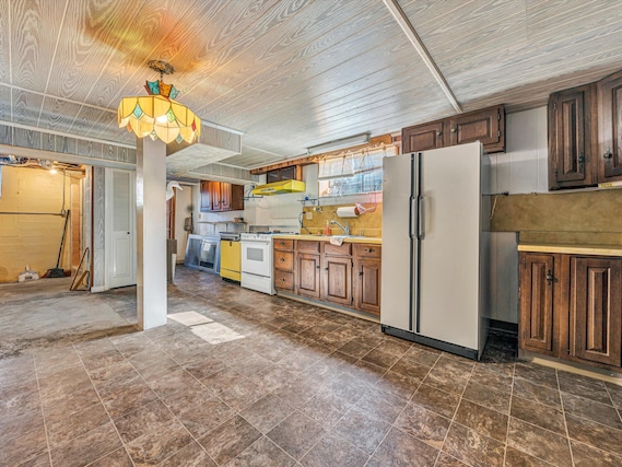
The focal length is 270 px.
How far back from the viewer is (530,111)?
2.67 m

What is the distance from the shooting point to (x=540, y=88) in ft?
7.59

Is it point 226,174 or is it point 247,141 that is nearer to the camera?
point 247,141

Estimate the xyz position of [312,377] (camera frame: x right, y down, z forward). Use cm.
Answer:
(1, 106, 199)

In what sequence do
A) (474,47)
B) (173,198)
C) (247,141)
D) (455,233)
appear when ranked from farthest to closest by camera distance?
(173,198) → (247,141) → (455,233) → (474,47)

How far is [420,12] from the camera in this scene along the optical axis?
154 centimetres

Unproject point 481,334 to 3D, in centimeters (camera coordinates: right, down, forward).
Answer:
(147, 87, 229)

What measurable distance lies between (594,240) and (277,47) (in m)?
3.11

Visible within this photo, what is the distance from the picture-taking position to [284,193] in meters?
5.21

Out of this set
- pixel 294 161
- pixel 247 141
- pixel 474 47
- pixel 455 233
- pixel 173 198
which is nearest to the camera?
pixel 474 47

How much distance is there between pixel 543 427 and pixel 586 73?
8.35 feet

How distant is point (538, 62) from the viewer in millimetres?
1966

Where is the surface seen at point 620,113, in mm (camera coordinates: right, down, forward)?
(2283, -886, 1929)

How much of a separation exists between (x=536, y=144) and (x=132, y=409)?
395 cm

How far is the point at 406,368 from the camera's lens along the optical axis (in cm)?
212

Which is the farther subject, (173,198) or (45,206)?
(173,198)

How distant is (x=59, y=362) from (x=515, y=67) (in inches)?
168

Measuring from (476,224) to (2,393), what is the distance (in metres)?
3.59

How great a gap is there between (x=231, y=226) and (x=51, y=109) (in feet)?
13.0

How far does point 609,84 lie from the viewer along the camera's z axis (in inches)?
79.0

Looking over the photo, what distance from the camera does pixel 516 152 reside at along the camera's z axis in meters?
2.74

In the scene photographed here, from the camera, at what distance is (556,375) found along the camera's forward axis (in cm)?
198

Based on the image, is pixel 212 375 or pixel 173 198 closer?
pixel 212 375
